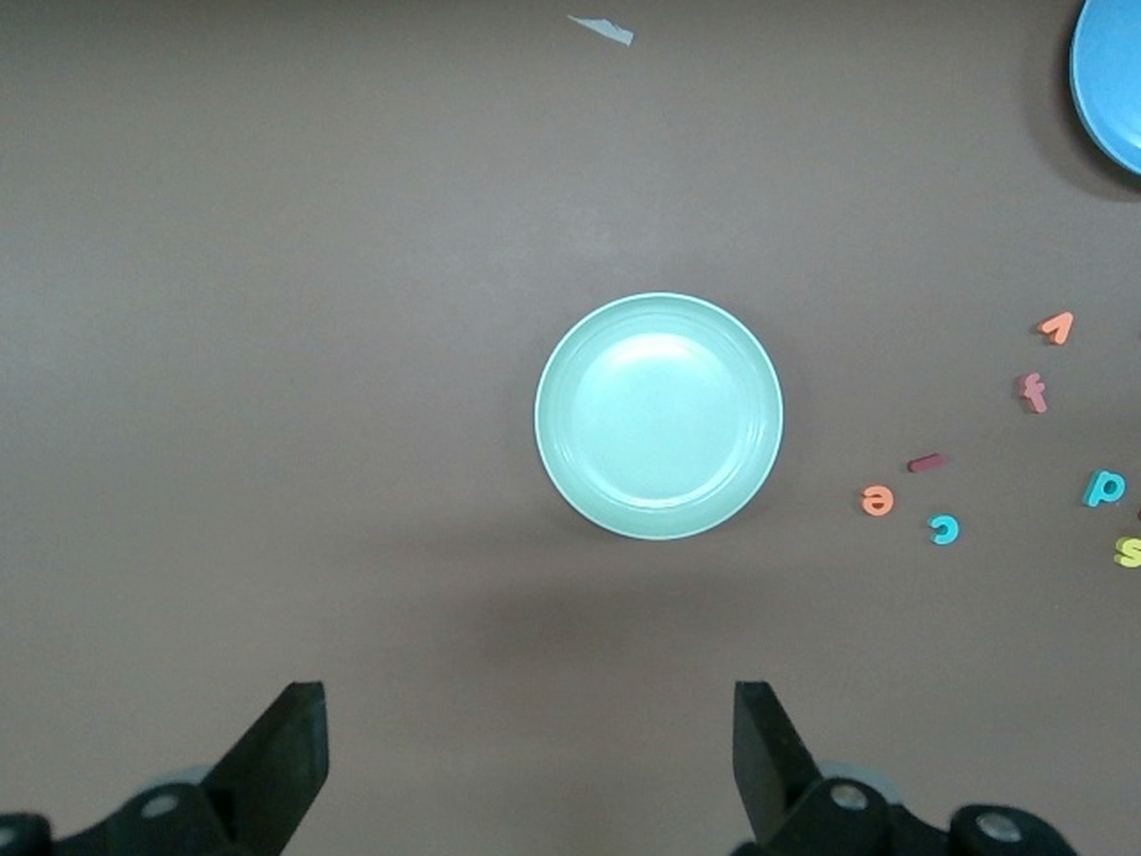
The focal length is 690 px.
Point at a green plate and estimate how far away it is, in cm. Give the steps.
Position in the image: (660, 411)
Edges: (571, 503), (746, 328)
Apparent size = sqrt((746 - 571)^2 + (503 - 328)^2) = 247 px
Physical size: about 19.6 cm
Depth = focal length * physical size / apparent size = 690 * 19.6 / 247 = 54.8 cm
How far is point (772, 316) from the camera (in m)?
0.565
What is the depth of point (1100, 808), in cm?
60.2
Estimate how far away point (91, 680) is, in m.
0.611
